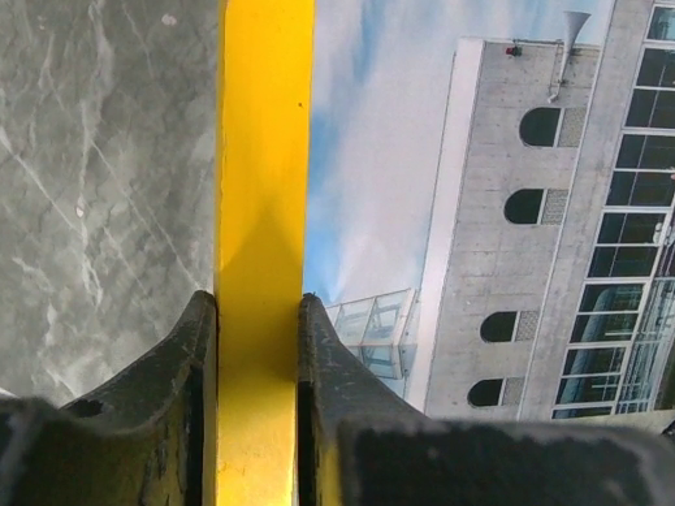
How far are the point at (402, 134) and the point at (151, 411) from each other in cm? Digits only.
17.5
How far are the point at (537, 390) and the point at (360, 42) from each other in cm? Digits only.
19.7
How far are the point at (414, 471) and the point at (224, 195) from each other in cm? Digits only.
10.1
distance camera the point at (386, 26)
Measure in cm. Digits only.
20.8
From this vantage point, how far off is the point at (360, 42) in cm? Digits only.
20.8
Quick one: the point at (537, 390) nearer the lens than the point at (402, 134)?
no
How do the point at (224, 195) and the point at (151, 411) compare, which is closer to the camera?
point at (151, 411)
